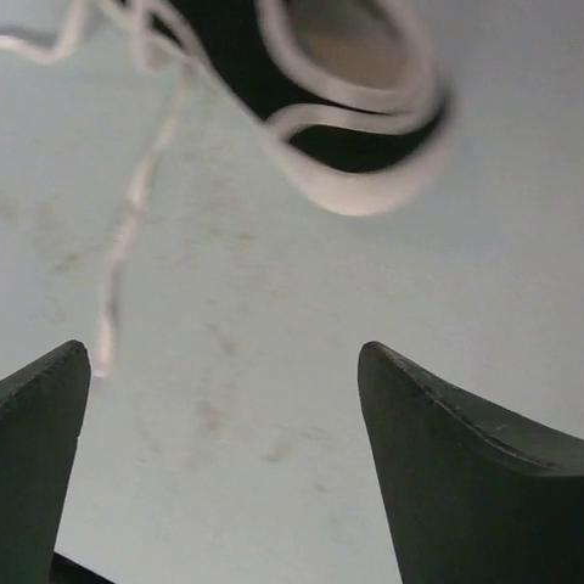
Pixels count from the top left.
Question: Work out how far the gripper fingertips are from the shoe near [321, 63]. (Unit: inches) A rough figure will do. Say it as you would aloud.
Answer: five inches

